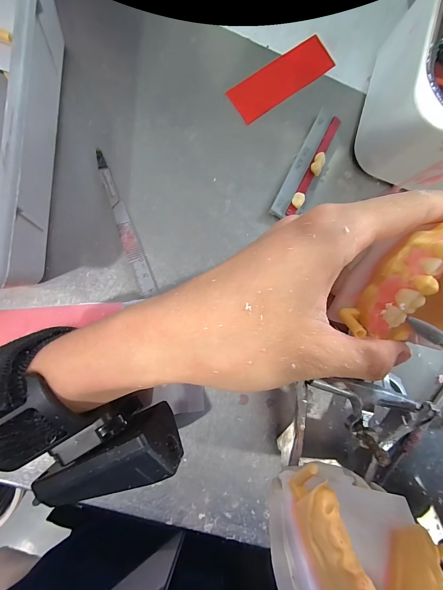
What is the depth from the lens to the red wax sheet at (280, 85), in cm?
18.7
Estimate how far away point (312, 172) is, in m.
0.173
